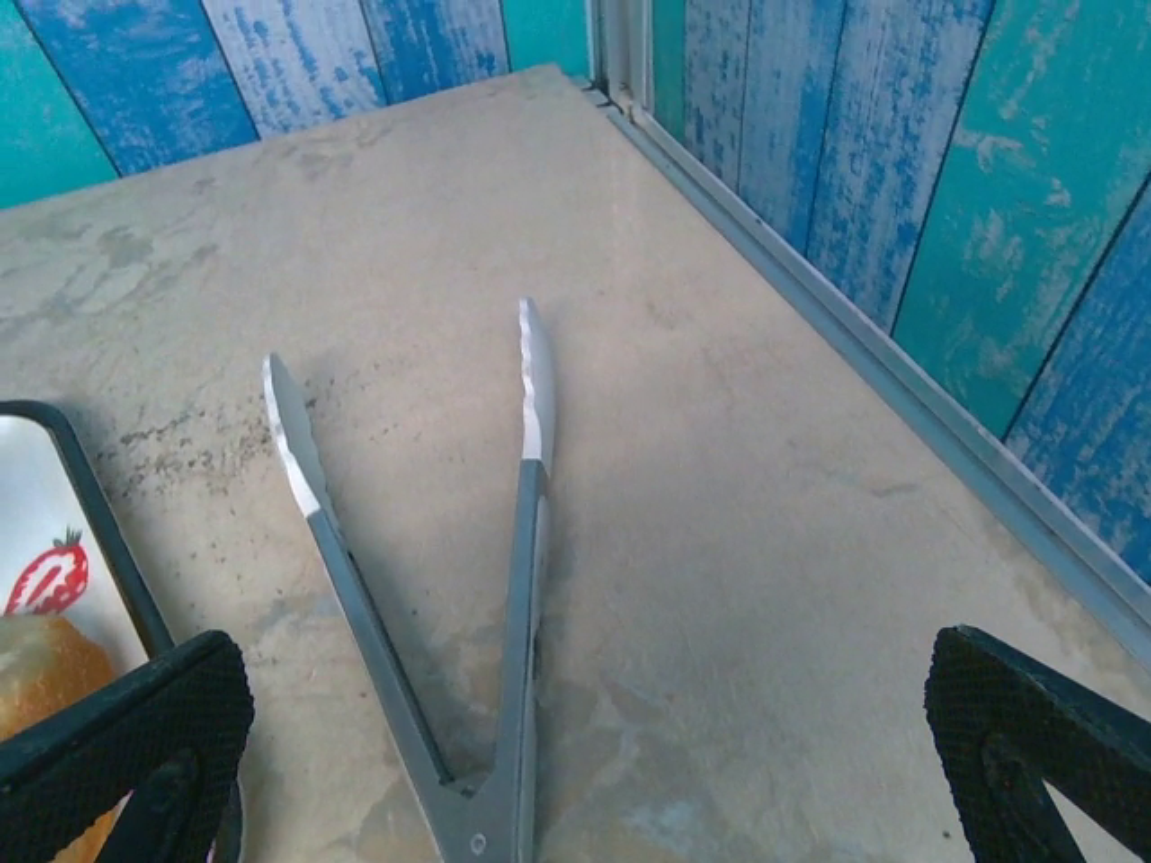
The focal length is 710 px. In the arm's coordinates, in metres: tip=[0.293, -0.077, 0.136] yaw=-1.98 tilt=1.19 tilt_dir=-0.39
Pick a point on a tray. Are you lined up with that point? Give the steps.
Tray: pixel (65, 558)
Spot straight below the gripper: (619, 850)
Offset right in the picture ≈ -0.209 m
Offset up in the picture ≈ 0.098 m
Picture right, in the arm's axes = (cos(yaw), sin(yaw)) = (cos(-1.98), sin(-1.98)) = (-0.398, -0.917)
Picture up, in the arm's axes = (-sin(yaw), cos(yaw)) = (0.917, -0.398)
Move = offset right × picture right + offset up × picture up = -0.209 × (-0.398, -0.917) + 0.098 × (0.917, -0.398) = (0.173, 0.153) m
New position = tip + move = (0.293, -0.077) + (0.173, 0.153) = (0.466, 0.076) m
Distance to move = √(0.173² + 0.153²) = 0.231 m
Lined up (within 0.02 m)? 0.231 ≥ 0.02, so no
